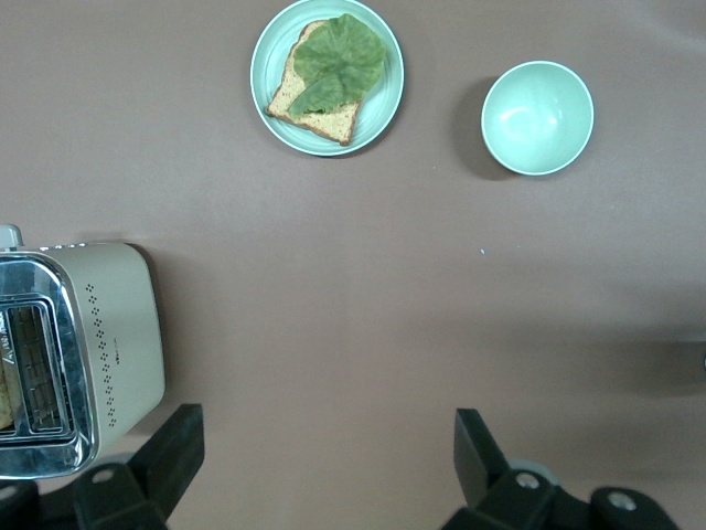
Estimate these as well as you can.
distance camera to the pale green bowl	558 mm
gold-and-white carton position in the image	can't see any gold-and-white carton
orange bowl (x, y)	not in view
point (33, 159) z distance from camera	602 mm
